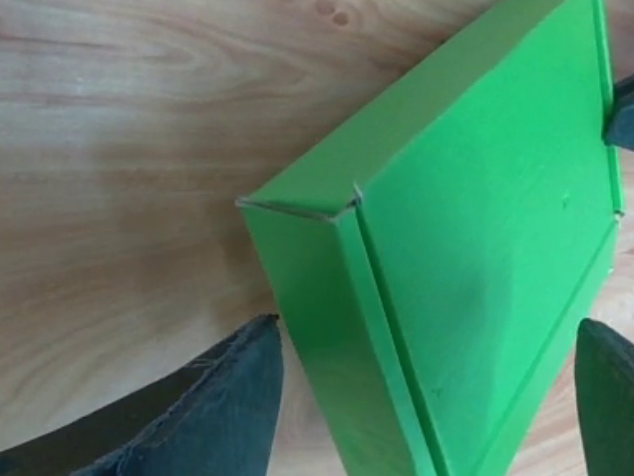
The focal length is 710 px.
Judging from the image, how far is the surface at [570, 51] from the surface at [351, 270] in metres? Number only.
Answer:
0.103
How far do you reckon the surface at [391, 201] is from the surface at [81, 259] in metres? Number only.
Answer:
0.062
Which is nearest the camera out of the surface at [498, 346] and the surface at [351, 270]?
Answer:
surface at [351, 270]
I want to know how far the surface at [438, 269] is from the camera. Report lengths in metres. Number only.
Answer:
0.139
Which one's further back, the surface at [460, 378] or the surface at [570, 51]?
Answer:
surface at [570, 51]
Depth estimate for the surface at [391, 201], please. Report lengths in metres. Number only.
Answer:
0.125
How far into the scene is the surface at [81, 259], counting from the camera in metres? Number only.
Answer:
0.145
